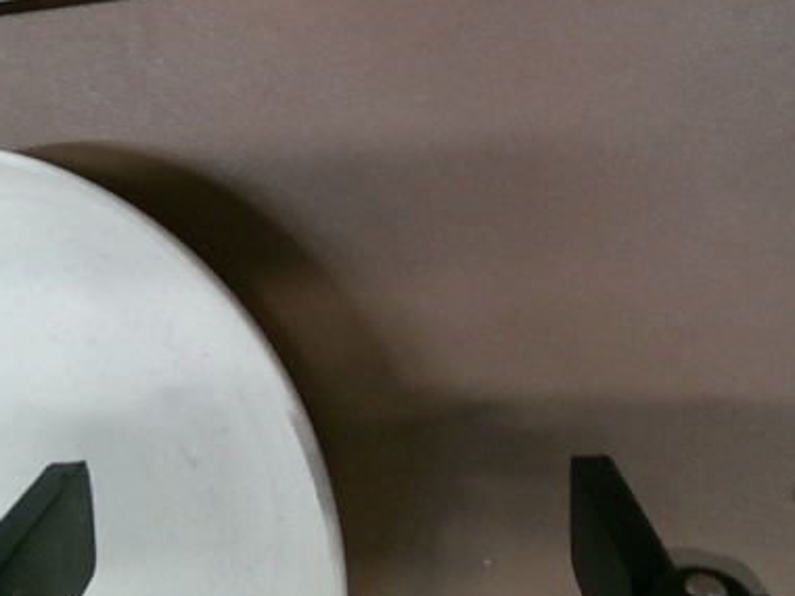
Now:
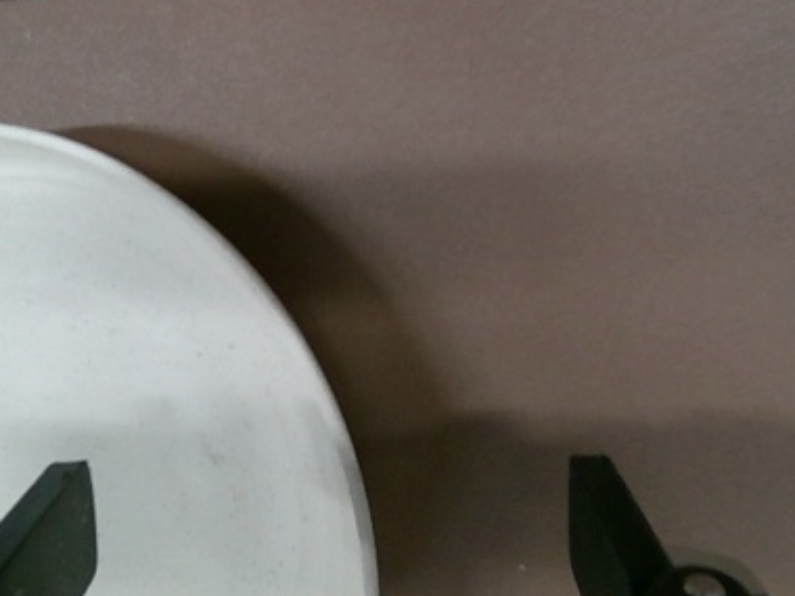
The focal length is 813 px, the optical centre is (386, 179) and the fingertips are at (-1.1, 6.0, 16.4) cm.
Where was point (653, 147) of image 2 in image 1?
[607, 160]
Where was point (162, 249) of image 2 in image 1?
[135, 263]
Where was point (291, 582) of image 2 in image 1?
[268, 579]
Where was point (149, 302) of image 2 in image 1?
[126, 313]
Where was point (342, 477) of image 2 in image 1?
[311, 481]
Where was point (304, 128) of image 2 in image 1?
[271, 143]
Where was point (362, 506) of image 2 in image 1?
[330, 508]
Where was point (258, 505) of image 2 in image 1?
[235, 506]
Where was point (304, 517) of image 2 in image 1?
[278, 518]
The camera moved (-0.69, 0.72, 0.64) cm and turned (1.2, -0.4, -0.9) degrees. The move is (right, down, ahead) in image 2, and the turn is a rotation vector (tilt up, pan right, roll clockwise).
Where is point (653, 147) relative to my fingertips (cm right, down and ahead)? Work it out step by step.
Match in image 1: (607, 160)
Lens distortion: small
Without the rotation = (607, 160) rotated by (-1.2, 0.4, 0.9) degrees = (613, 181)
Parallax in x = 613 - 653 = -40 px
Pixels from centre = 613 - 386 = 227 px
Depth = (focal length * move right - pixels from centre * move ahead) / parallax = (813 * (-0.69) - 227 * 0.64) / (-40) = (-560.97 - 145.28) / (-40) = -706.25 / (-40) = 17.7 cm
Right of the camera = (x - centre x) * depth / focal length = (653 - 386) * 17.7 / 813 = 5.8 cm
Down from the camera = (y - centre y) * depth / focal length = (147 - 179) * 17.7 / 813 = -0.7 cm
Offset = (right, down, depth) - fingertips = (5.8, -0.7, 17.7) - (-1.1, 6.0, 16.4) = (6.9, -6.7, 1.3) cm
Between the fingers? no
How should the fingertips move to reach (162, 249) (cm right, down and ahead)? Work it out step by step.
Match in image 1: (135, 263)
Lens distortion: small
Without the rotation = (135, 263) rotated by (-1.2, 0.4, 0.9) degrees = (139, 276)
Parallax in y = 276 - 249 = 27 px
Pixels from centre = 276 - 179 = 97 px
Depth = (focal length * move down - pixels from centre * move ahead) / parallax = (813 * 0.72 - 97 * 0.64) / 27 = (585.36 - 62.08) / 27 = 523.28 / 27 = 19.4 cm
Right of the camera = (x - centre x) * depth / focal length = (162 - 386) * 19.4 / 813 = -5.3 cm
Down from the camera = (y - centre y) * depth / focal length = (249 - 179) * 19.4 / 813 = 1.7 cm
Offset = (right, down, depth) - fingertips = (-5.3, 1.7, 19.4) - (-1.1, 6.0, 16.4) = (-4.2, -4.3, 3.0) cm
Between the fingers? no
